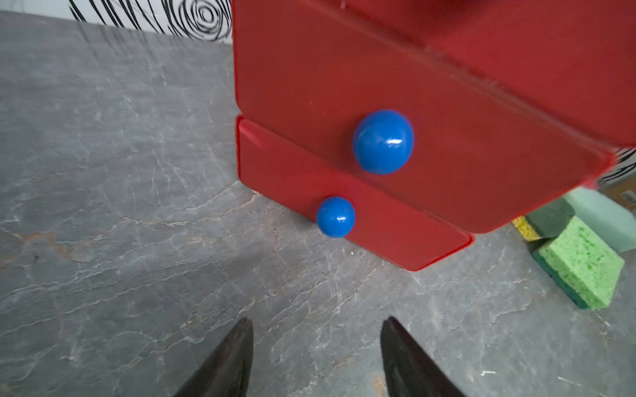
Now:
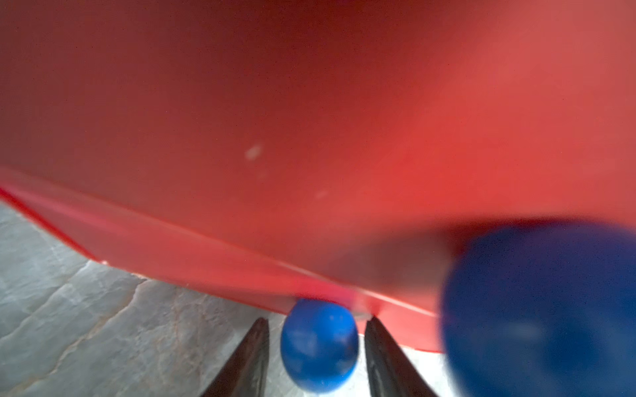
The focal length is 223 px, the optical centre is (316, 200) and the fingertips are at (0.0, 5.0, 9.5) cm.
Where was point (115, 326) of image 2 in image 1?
[244, 207]
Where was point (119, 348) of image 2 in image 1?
[246, 216]
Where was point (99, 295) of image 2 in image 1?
[239, 195]
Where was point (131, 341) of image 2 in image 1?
[250, 215]
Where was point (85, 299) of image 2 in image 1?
[234, 195]
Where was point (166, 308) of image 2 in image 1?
[264, 206]
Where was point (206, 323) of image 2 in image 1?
[281, 218]
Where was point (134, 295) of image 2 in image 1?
[252, 198]
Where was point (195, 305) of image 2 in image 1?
[277, 209]
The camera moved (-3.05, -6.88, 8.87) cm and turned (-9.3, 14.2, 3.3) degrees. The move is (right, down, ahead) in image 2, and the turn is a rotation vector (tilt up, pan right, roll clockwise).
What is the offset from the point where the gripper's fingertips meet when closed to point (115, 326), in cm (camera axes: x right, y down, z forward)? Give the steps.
In image 1: (244, 207)
Lens distortion: small
With the camera's turn undone = (244, 207) rotated by (9.3, -14.2, -3.3) degrees = (175, 176)
Disparity in y = 176 - 326 = -150 px
Pixels from centre = 176 - 200 = -24 px
Depth = (focal length * move down - pixels from centre * move ahead) / disparity = (223 * (-6.88) - (-24) * 8.87) / (-150) = (-1534.24 - (-212.88)) / (-150) = -1321.36 / (-150) = 8.8 cm
Right of the camera ≈ -8.0 cm
Down from the camera ≈ 4.7 cm
Offset = (right, down, depth) - fingertips = (-8.0, 4.7, 8.8) - (0.0, 5.0, 9.5) = (-8.0, -0.3, -0.7) cm
Would the fingertips close on that exact spot? no
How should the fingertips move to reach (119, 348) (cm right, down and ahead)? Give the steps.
In image 1: (246, 216)
Lens distortion: small
With the camera's turn undone = (246, 216) rotated by (9.3, -14.2, -3.3) degrees = (179, 186)
Disparity in y = 186 - 348 = -162 px
Pixels from centre = 186 - 200 = -14 px
Depth = (focal length * move down - pixels from centre * move ahead) / disparity = (223 * (-6.88) - (-14) * 8.87) / (-162) = (-1534.24 - (-124.18)) / (-162) = -1410.06 / (-162) = 8.7 cm
Right of the camera ≈ -7.7 cm
Down from the camera ≈ 5.4 cm
Offset = (right, down, depth) - fingertips = (-7.7, 5.4, 8.7) - (0.0, 5.0, 9.5) = (-7.7, 0.4, -0.8) cm
Would the fingertips close on that exact spot? no
